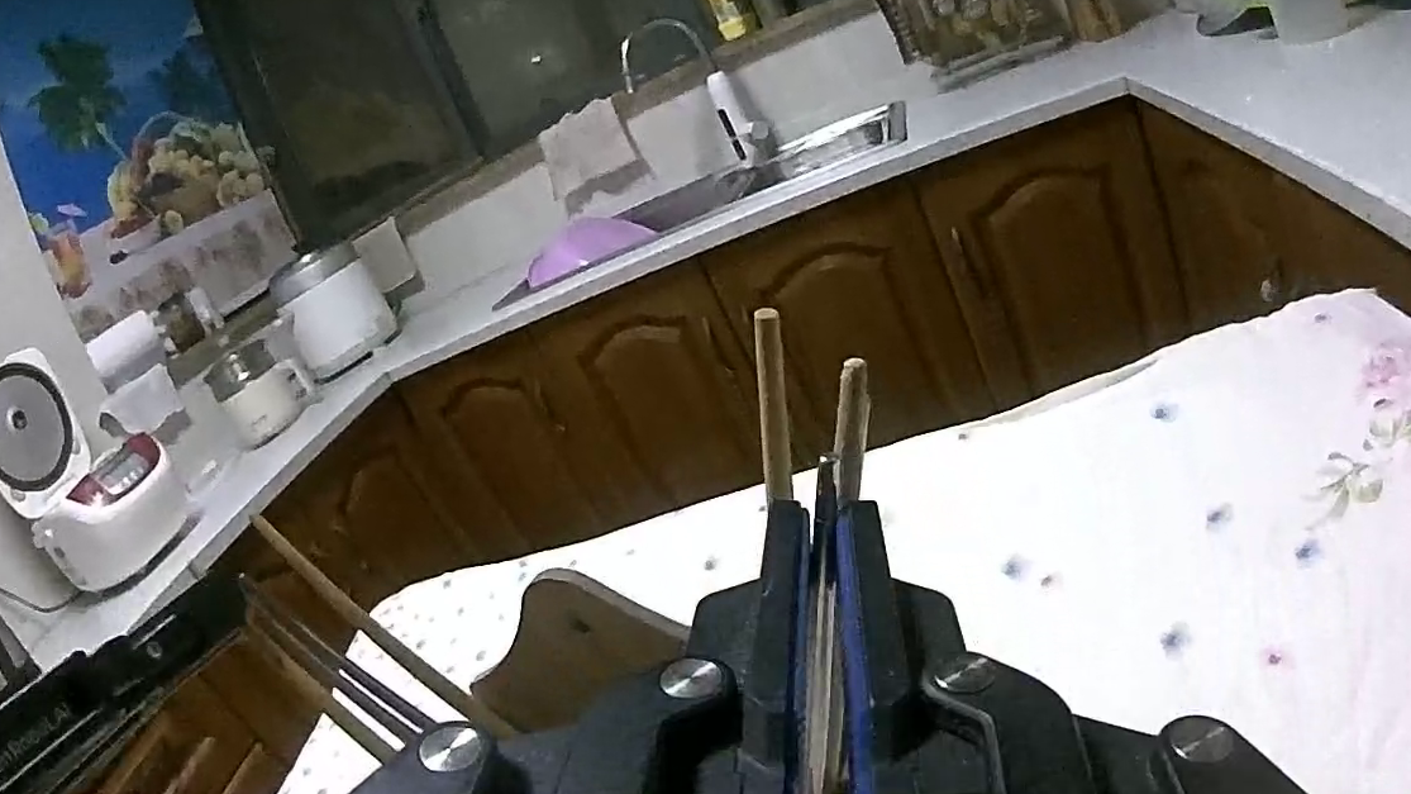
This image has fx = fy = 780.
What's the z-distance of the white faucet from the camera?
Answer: approx. 1543 millimeters
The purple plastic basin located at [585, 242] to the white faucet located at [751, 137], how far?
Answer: approx. 392 millimeters
